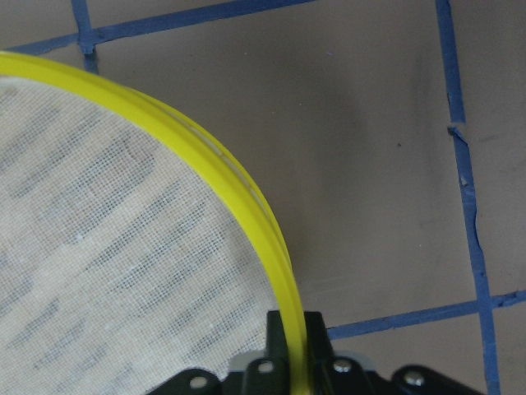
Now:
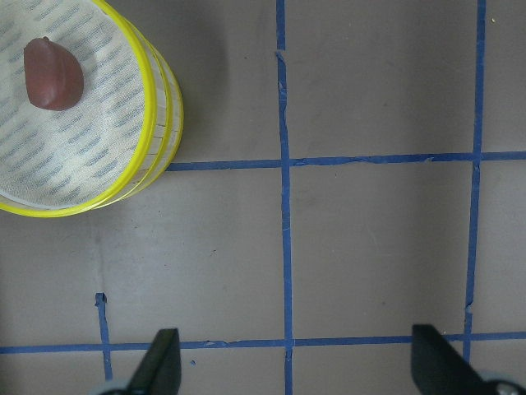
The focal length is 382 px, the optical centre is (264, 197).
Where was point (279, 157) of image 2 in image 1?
[473, 297]
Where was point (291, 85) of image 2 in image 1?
[481, 177]
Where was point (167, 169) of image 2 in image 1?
hidden
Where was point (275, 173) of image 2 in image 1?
[470, 322]
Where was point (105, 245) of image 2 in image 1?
out of view
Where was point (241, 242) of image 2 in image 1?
out of view
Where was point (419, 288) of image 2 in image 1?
out of view
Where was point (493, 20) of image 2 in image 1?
out of view
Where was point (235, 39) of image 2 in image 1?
[378, 116]
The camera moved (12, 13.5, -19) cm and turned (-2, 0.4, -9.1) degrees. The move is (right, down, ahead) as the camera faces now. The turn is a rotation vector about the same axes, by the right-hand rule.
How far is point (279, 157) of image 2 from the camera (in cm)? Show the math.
Match in image 1: (473, 297)
Lens distortion: small
Without the rotation = (473, 297) rotated by (2, -0.4, 9.1) degrees = (450, 314)
Shift in x = 450 − 279 = 171 px
Pixels from centre = 450 − 264 = 186 px
Depth = (focal length × move right − pixels from centre × move ahead) ÷ shift = (382 × 12 − 186 × (-19)) ÷ 171 = (4584 − (-3534)) ÷ 171 = 8118 ÷ 171 = 47.5 cm
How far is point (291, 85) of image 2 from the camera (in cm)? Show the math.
Match in image 1: (481, 177)
Lens distortion: small
Without the rotation = (481, 177) rotated by (2, -0.4, 9.1) degrees = (479, 198)
Shift in x = 479 − 291 = 188 px
Pixels from centre = 479 − 264 = 215 px
Depth = (focal length × move right − pixels from centre × move ahead) ÷ shift = (382 × 12 − 215 × (-19)) ÷ 188 = (4584 − (-4085)) ÷ 188 = 8669 ÷ 188 = 46.1 cm
